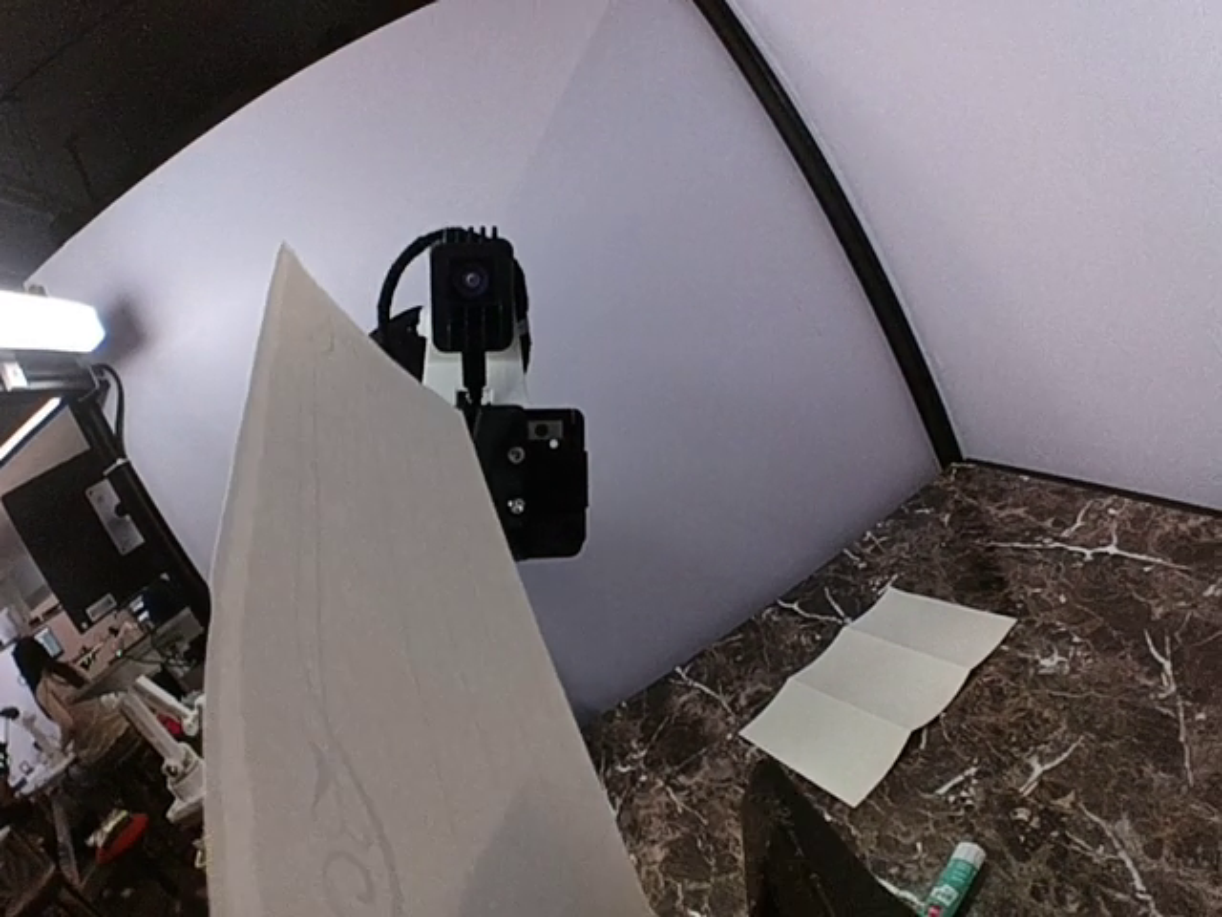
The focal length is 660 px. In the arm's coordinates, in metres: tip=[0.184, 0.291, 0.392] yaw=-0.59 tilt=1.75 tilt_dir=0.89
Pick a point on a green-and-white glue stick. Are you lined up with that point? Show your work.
Green-and-white glue stick: pixel (951, 887)
Where the gripper would land, going straight down: below the picture
Gap right in the picture: about 0.067 m
Gap up in the picture: about 0.175 m
Picture right, in the arm's axes = (cos(yaw), sin(yaw)) = (cos(-0.59), sin(-0.59)) = (0.831, -0.556)
Picture up, in the arm's axes = (-sin(yaw), cos(yaw)) = (0.556, 0.831)
Move = gap right * picture right + gap up * picture up = 0.067 * (0.831, -0.556) + 0.175 * (0.556, 0.831) = (0.153, 0.108) m
Target = tip + move = (0.184, 0.291) + (0.153, 0.108) = (0.337, 0.399) m
Distance to move = sqrt(0.153^2 + 0.108^2) = 0.187 m
Lined up (within 0.02 m)? 0.187 >= 0.02, so no
